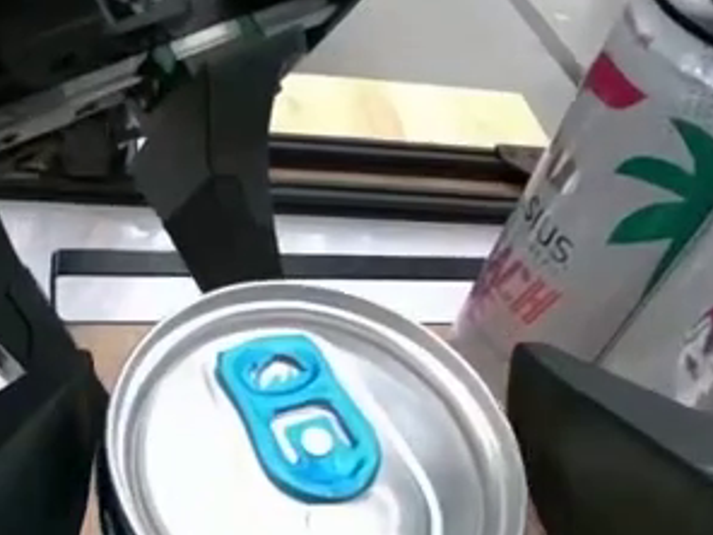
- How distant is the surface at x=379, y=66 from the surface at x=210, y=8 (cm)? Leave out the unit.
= 225.6
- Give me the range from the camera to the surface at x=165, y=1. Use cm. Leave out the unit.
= 16.1
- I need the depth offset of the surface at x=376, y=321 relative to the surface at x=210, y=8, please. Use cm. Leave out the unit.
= -7.0
